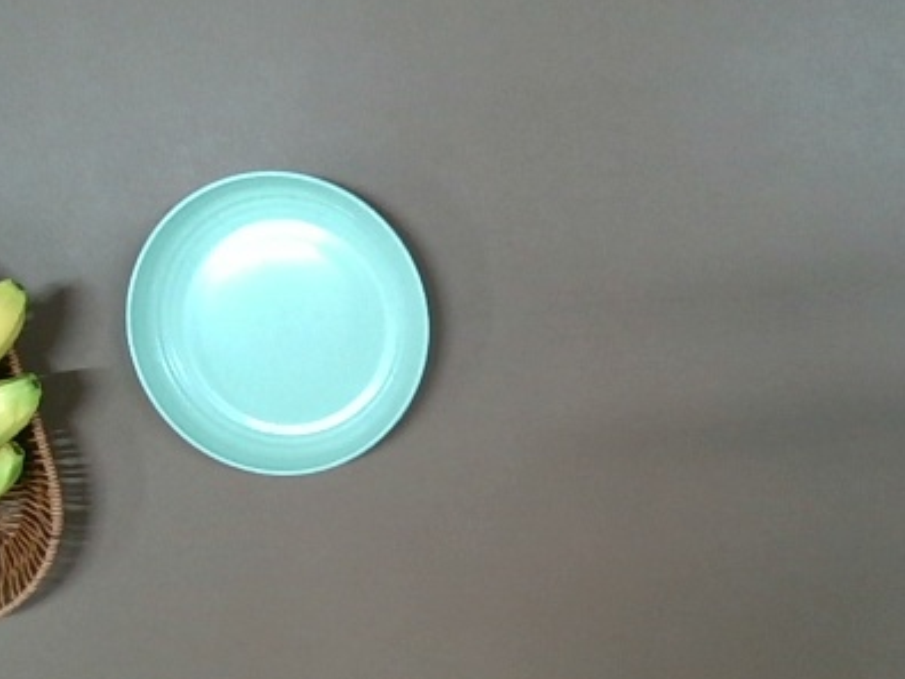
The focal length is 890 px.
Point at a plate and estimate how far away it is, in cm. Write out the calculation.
Position in the image: (277, 300)
Edges: (126, 323), (428, 323)
Size in the image = 428 - 126 = 302 px
Real size ≈ 19.8 cm
Distance from the camera = focal length · real size / size in the image = 890 · 19.8 / 302 = 58.4 cm
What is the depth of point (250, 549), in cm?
64.2
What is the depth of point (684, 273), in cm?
59.0
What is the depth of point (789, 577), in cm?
64.1
